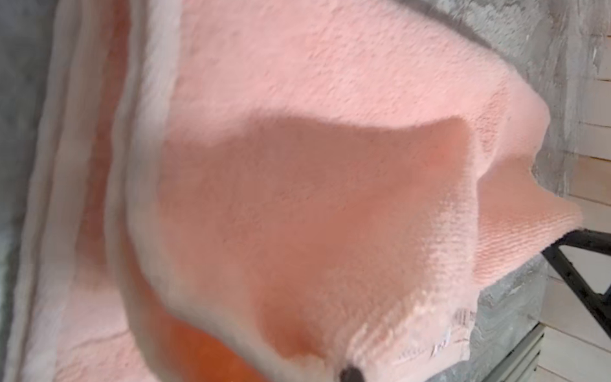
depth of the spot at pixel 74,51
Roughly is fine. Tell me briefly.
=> Close to 106 millimeters.
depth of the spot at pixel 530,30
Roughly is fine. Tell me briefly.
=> Close to 344 millimeters.
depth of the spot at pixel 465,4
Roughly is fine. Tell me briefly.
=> Close to 248 millimeters.
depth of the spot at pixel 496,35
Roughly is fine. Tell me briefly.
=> Close to 294 millimeters.
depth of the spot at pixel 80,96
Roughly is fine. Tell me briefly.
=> Close to 109 millimeters.
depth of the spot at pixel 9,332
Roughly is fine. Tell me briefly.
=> Close to 116 millimeters.
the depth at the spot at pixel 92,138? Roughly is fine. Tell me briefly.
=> Roughly 113 millimeters.
